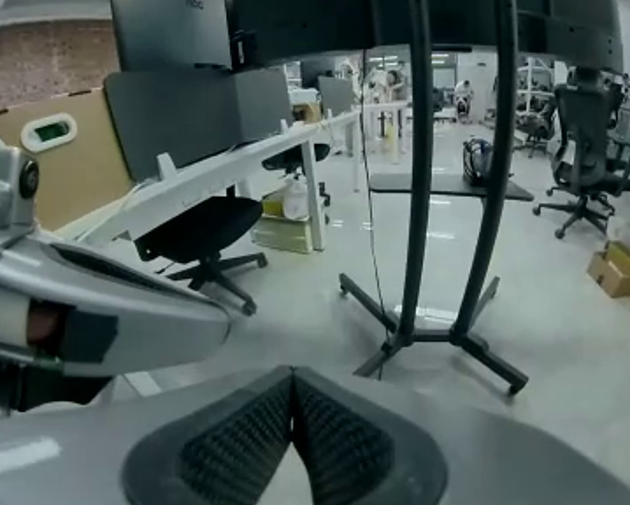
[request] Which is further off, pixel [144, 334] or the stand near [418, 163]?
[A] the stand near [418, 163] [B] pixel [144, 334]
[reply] [A] the stand near [418, 163]
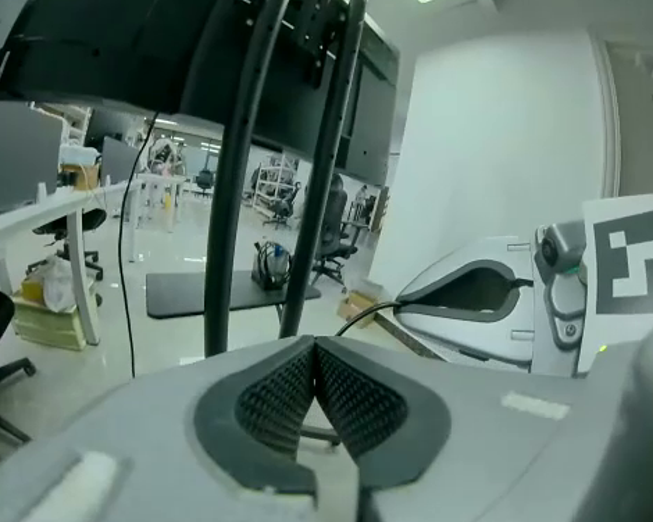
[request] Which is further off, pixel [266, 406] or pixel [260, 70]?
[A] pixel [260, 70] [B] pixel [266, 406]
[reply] [A] pixel [260, 70]
